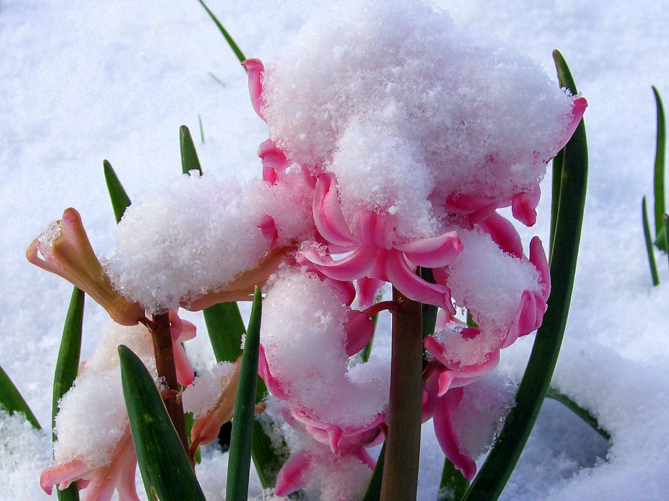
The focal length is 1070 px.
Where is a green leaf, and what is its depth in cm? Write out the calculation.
Location: (660, 162)
Endpoints: (657, 90), (665, 249)
Size in pixels = sqrt((665 - 657)^2 + (249 - 90)^2) = 159 px
True size: about 6.1 cm
Distance from the camera = focal length * true size / size in pixels = 1070 * 6.1 / 159 = 41.1 cm
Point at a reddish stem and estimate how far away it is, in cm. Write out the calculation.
Location: (168, 373)
Endpoints: (157, 314), (189, 456)
Size in pixels = sqrt((189 - 157)^2 + (456 - 314)^2) = 146 px
True size: about 3.2 cm
Distance from the camera = focal length * true size / size in pixels = 1070 * 3.2 / 146 = 23.5 cm
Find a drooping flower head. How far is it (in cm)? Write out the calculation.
Location: (80, 265)
Endpoints: (47, 229), (135, 324)
Size in pixels = sqrt((135 - 47)^2 + (324 - 229)^2) = 129 px
True size: about 2.8 cm
Distance from the camera = focal length * true size / size in pixels = 1070 * 2.8 / 129 = 23.2 cm
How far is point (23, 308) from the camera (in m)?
0.429
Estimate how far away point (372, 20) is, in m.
0.219
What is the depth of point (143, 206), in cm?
23.9
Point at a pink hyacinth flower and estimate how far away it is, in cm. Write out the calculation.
Location: (375, 248)
Endpoints: (313, 218), (449, 289)
Size in pixels = sqrt((449 - 313)^2 + (289 - 218)^2) = 153 px
True size: about 3.0 cm
Distance from the camera = focal length * true size / size in pixels = 1070 * 3.0 / 153 = 21.0 cm
